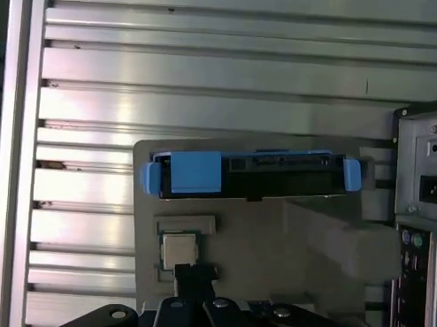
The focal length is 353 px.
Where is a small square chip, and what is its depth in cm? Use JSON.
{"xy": [178, 250], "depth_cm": 31.8}
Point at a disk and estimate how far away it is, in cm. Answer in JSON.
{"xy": [247, 174], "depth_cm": 18.6}
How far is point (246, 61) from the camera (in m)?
0.347
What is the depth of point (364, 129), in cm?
34.4
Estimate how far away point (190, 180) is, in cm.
18.2
